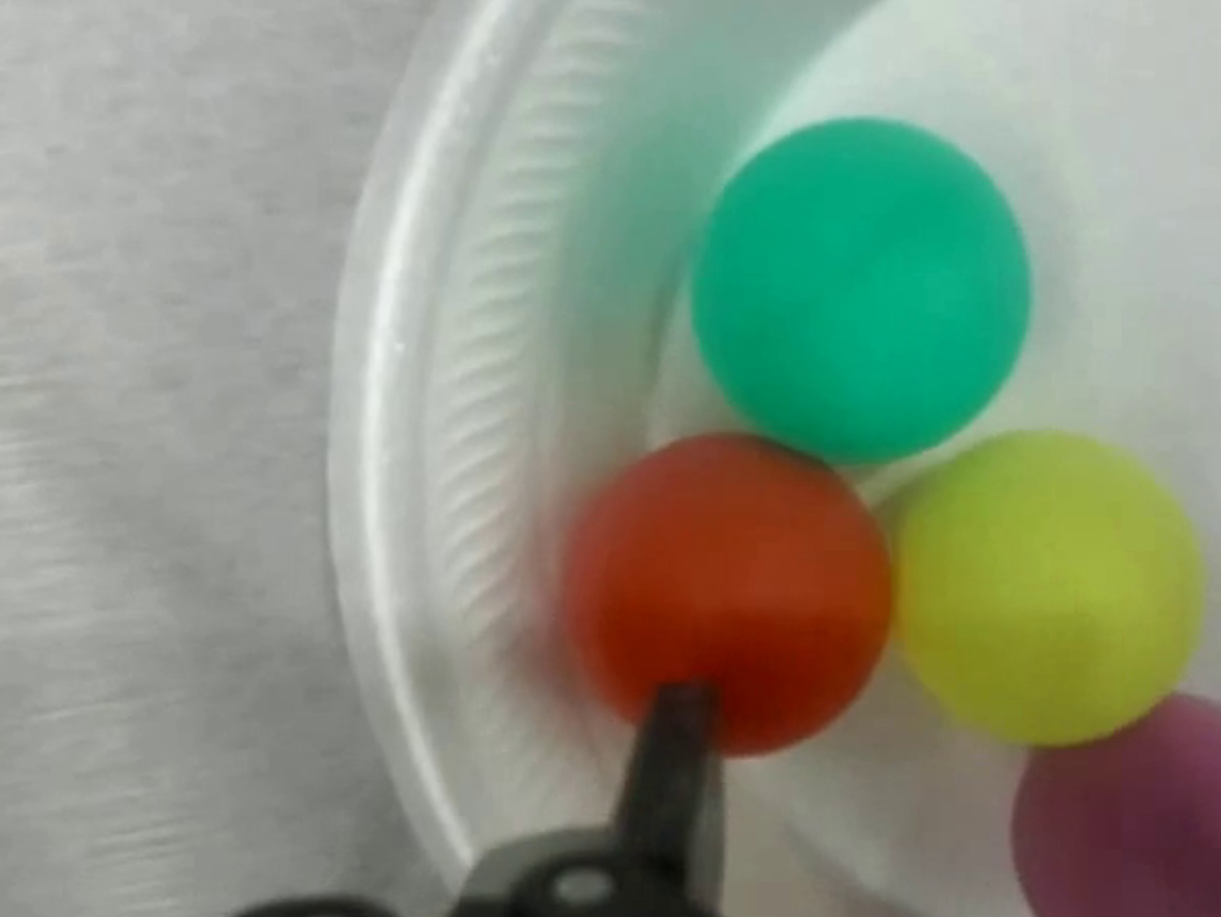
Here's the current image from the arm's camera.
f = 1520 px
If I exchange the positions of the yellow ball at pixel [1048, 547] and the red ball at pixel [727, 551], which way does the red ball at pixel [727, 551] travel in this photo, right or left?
right
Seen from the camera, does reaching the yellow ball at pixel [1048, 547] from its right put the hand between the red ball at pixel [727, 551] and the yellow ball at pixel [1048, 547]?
no
